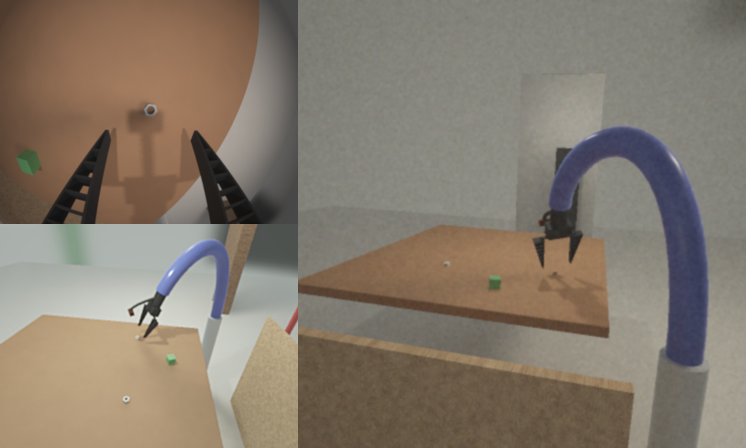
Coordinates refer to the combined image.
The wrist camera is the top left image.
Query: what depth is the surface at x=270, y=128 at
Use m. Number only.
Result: 1.280
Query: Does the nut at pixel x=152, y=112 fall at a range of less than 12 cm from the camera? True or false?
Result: False
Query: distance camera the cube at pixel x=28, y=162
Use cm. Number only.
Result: 11.9
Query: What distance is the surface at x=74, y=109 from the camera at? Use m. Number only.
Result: 0.146
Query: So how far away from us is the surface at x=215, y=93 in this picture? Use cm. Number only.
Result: 18.3
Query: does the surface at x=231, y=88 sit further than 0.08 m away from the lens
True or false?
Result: True
